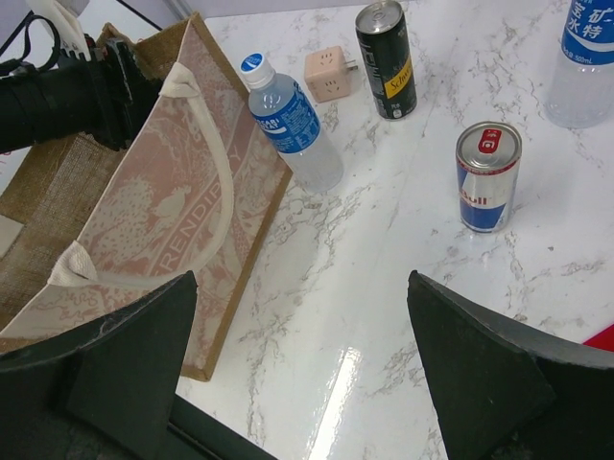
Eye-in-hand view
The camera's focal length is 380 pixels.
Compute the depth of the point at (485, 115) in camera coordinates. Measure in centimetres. 48.1 centimetres.
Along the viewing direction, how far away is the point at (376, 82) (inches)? 18.7 inches.
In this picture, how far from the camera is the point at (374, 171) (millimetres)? 510 millimetres.
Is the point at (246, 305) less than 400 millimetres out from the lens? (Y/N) N.
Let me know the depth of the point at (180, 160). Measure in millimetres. 360 millimetres.
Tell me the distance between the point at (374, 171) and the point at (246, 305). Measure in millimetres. 250 millimetres.
